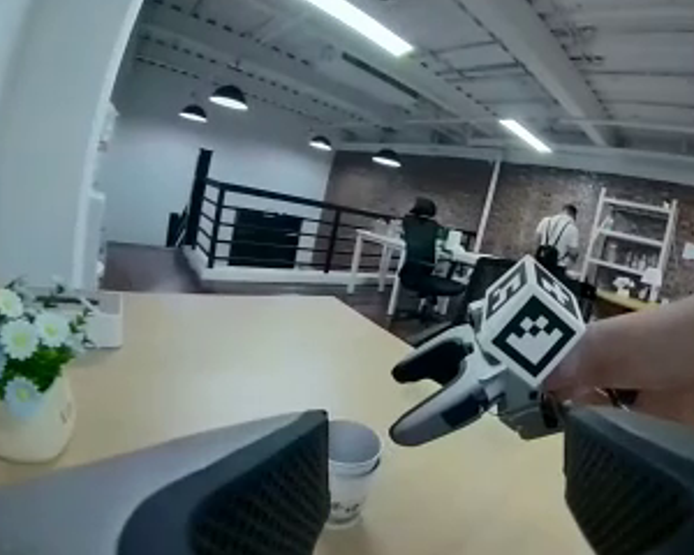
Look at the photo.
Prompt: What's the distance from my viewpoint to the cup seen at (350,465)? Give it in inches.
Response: It's 12.9 in away.

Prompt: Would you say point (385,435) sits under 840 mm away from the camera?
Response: yes

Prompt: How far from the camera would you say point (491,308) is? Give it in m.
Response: About 0.287 m from the camera.

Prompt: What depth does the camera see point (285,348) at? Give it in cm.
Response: Point (285,348) sits about 79.0 cm away.

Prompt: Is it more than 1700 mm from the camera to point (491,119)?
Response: yes

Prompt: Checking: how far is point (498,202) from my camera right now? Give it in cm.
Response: Roughly 448.9 cm.

